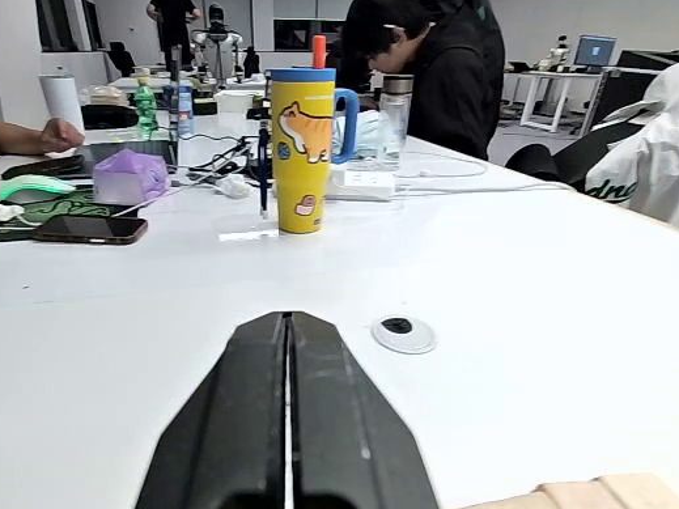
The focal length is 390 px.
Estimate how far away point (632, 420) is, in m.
0.28
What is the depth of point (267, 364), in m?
0.07
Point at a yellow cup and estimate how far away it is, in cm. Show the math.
Position in the image: (304, 94)
Edge pixels: (314, 70), (314, 230)
Size in pixels = 230 − 70 = 160 px
Actual size ≈ 19.6 cm
Distance = focal length × actual size ÷ size in pixels = 390 × 19.6 ÷ 160 = 47.8 cm
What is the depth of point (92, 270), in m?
0.46
